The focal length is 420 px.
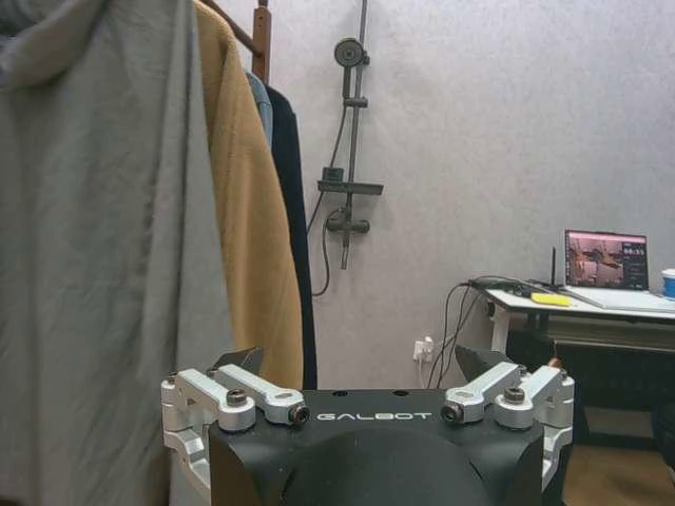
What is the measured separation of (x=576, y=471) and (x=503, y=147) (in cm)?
144.4

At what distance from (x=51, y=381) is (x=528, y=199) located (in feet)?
6.135

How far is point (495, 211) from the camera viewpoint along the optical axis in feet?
6.113

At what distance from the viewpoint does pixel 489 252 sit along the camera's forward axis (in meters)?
1.884

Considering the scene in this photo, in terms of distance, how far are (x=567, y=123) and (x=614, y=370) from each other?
1051 mm

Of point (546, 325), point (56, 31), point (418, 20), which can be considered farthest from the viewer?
point (418, 20)

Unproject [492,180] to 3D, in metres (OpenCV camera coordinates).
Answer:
(0.682, -0.348, 1.849)

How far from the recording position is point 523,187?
1846 mm

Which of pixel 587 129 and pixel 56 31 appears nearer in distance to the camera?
pixel 56 31

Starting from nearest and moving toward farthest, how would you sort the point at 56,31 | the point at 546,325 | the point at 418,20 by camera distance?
1. the point at 56,31
2. the point at 546,325
3. the point at 418,20

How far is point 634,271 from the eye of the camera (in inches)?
65.66

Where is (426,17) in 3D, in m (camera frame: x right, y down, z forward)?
(0.379, -1.048, 1.786)

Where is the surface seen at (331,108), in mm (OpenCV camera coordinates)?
(-34, -672, 1849)

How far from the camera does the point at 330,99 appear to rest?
6.053ft

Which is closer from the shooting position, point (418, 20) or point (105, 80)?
point (105, 80)

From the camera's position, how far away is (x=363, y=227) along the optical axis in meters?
1.859

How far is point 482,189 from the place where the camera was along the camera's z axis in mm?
1855

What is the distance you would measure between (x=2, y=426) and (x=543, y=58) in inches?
83.04

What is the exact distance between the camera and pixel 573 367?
1.438 m

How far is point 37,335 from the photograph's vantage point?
1.419 feet

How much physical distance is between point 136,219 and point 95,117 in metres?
0.107

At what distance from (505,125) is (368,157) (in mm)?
618

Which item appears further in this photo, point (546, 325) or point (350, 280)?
point (350, 280)
